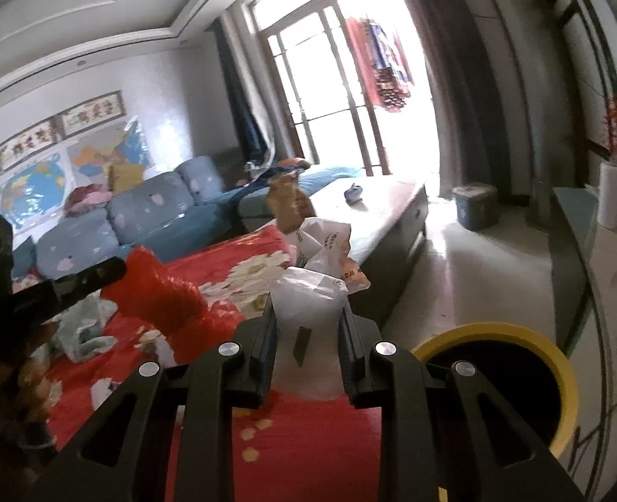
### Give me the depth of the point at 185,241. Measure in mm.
roughly 1962 millimetres

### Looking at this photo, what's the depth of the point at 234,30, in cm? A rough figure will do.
roughly 218 centimetres

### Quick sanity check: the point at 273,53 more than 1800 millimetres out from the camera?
yes

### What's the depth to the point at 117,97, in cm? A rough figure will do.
roughly 211 centimetres

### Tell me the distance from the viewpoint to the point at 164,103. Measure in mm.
roughly 2582 millimetres

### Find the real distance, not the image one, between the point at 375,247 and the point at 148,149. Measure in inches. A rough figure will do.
roughly 117 inches

